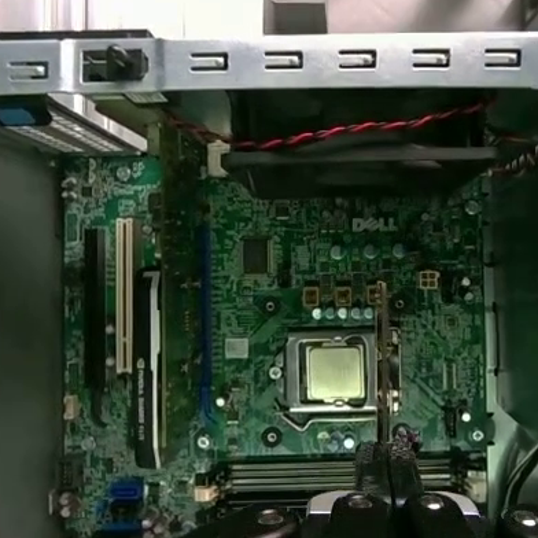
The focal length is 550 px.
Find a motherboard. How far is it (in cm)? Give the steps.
Location: (220, 368)
Opposite edges: (65, 350), (483, 350)
Apparent size = 483 - 65 = 418 px
Actual size: about 24.3 cm
Distance from the camera = focal length * actual size / apparent size = 550 * 24.3 / 418 = 32.0 cm
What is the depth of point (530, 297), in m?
0.267
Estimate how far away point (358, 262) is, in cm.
31.8
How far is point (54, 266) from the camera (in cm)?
30.8
